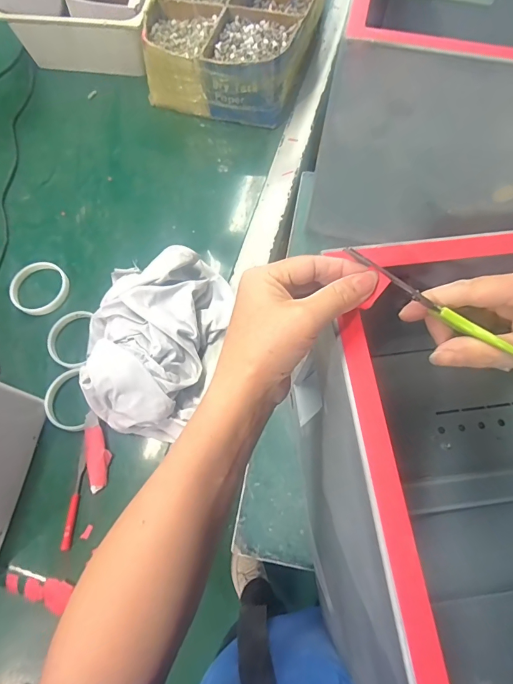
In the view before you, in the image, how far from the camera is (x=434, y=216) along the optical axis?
1.783 ft

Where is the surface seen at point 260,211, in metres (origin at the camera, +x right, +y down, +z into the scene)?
(0.007, -0.219, 0.646)

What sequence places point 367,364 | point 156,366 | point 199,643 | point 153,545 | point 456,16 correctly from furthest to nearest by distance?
point 199,643 → point 456,16 → point 156,366 → point 367,364 → point 153,545

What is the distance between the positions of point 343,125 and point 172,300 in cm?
30.4

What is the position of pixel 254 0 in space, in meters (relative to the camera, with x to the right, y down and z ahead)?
(-0.003, -0.653, 0.719)

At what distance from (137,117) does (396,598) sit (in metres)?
0.816

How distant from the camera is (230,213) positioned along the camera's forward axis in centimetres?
64.6

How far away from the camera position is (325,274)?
23.8cm

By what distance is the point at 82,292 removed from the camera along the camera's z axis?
0.605 meters

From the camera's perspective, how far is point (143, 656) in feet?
0.694

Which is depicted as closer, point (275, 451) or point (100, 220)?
point (275, 451)

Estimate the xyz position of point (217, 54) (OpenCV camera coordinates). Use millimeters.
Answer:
(-65, -486, 640)

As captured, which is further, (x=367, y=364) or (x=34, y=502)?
(x=34, y=502)

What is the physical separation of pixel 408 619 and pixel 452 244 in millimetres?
225

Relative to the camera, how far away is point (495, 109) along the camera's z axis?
384 millimetres

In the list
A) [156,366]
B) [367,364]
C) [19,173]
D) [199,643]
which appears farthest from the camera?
[199,643]

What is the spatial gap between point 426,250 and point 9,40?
3.318 feet

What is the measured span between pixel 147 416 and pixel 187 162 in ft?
1.483

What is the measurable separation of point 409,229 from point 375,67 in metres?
0.250

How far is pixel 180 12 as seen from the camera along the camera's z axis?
0.675m

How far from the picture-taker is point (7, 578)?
0.487 metres

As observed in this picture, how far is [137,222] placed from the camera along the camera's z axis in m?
0.641

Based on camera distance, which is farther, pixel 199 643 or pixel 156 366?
pixel 199 643
